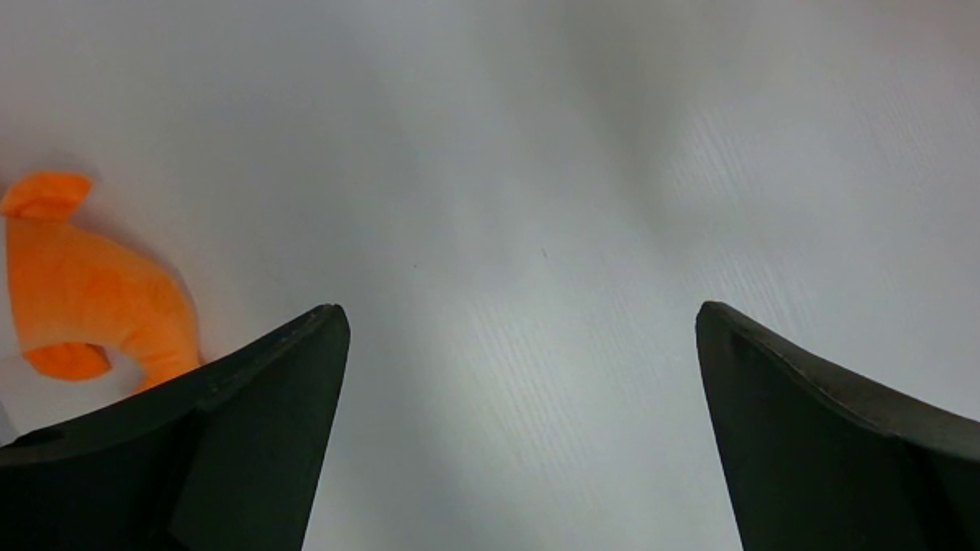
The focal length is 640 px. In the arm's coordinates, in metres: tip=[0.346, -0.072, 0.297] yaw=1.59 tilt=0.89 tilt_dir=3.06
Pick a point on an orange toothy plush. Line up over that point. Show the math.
Orange toothy plush: pixel (77, 294)
Going straight down, the gripper lands at: (474, 275)
Gap right in the picture: about -0.220 m
Gap up in the picture: about -0.007 m
Picture right, in the arm's axes = (cos(yaw), sin(yaw)) = (cos(1.59), sin(1.59)) = (-0.019, 1.000)
Picture up, in the arm's axes = (-sin(yaw), cos(yaw)) = (-1.000, -0.019)
Move = gap right * picture right + gap up * picture up = -0.220 * (-0.019, 1.000) + (-0.007) * (-1.000, -0.019) = (0.011, -0.220) m
Goal = tip + move = (0.346, -0.072) + (0.011, -0.220) = (0.357, -0.292) m
Distance to move = sqrt(0.011^2 + (-0.220)^2) = 0.220 m
Lined up to begin with (within 0.02 m)? 0.220 >= 0.02, so no
